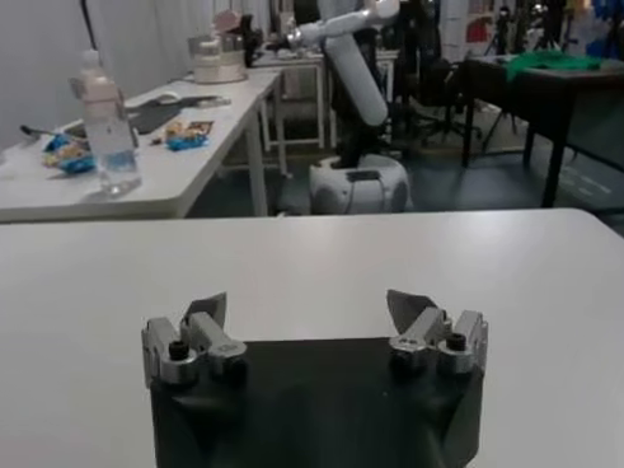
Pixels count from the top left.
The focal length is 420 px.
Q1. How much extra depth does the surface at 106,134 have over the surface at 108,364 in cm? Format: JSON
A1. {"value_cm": 34.3}

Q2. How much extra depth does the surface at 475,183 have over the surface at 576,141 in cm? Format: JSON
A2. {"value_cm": 47.6}

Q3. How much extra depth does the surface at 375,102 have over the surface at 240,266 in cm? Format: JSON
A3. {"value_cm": 170.2}

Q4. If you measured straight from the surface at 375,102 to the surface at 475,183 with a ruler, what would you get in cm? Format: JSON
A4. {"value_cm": 108.7}

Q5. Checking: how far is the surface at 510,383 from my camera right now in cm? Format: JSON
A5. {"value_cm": 32.0}

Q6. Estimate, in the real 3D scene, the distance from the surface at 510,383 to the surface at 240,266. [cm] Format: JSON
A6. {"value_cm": 30.9}

